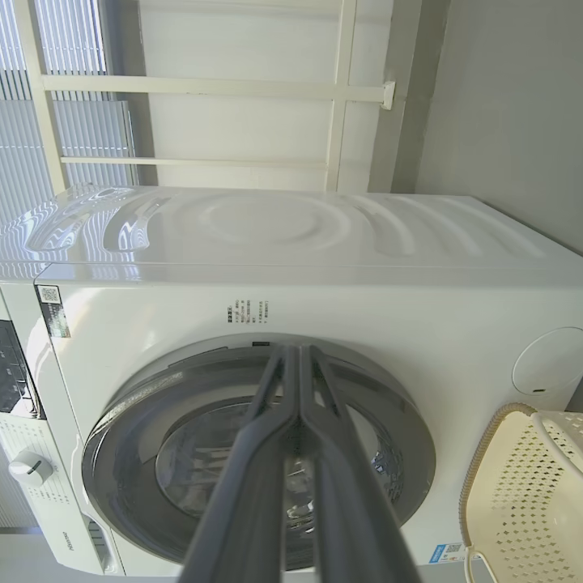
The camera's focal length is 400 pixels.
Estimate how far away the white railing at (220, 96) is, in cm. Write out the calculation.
Physical span ~ 95.8 cm
Edge pixels: (31, 96), (393, 96)
Span in pixels = 393 - 31 = 362 px
Distance = focal length * physical span / span in pixels = 400 * 95.8 / 362 = 105.9 cm
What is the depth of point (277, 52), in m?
1.129
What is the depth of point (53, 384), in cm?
46.6
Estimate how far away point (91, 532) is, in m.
0.610
